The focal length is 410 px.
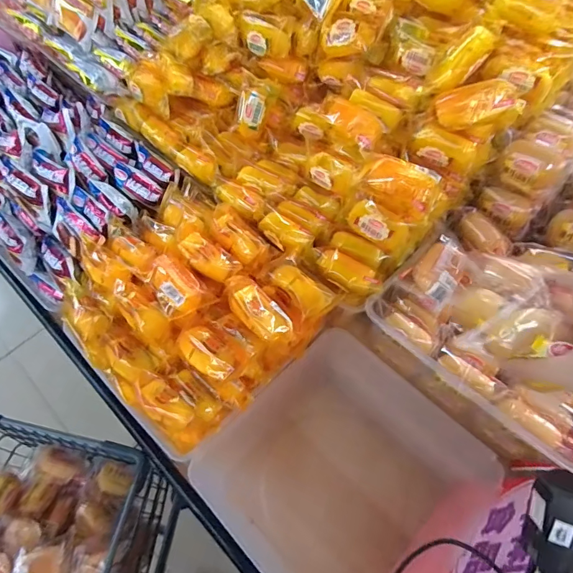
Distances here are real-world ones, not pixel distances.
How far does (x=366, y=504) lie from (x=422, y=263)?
0.396 meters

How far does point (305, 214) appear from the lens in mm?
584

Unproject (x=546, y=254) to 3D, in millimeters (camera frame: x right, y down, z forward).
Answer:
(329, -40, 532)

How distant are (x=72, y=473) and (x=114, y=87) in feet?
2.318

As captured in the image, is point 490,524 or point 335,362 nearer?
point 490,524

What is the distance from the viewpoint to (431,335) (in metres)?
0.543

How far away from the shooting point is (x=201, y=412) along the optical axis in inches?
20.24

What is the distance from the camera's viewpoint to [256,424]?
0.698 metres

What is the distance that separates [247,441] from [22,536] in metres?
0.380

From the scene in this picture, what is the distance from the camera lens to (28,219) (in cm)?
64.9

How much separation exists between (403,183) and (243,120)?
27.9 centimetres

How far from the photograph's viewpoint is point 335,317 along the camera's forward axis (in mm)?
633

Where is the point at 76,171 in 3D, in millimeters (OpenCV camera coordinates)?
(-335, -183, 645)

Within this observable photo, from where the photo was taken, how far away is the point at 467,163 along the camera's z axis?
0.529 metres

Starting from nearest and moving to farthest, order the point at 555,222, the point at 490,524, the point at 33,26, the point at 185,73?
the point at 490,524
the point at 555,222
the point at 185,73
the point at 33,26

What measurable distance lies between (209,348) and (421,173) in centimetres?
32.8

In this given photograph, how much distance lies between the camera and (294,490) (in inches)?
26.44

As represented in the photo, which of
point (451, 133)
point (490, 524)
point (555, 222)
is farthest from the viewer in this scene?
point (555, 222)

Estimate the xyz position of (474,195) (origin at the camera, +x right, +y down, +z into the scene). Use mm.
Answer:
(276, -133, 613)

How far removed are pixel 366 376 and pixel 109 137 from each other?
0.611 m

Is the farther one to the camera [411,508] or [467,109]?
[411,508]

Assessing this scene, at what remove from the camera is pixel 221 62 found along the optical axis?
2.181 ft

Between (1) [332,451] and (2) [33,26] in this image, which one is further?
(2) [33,26]
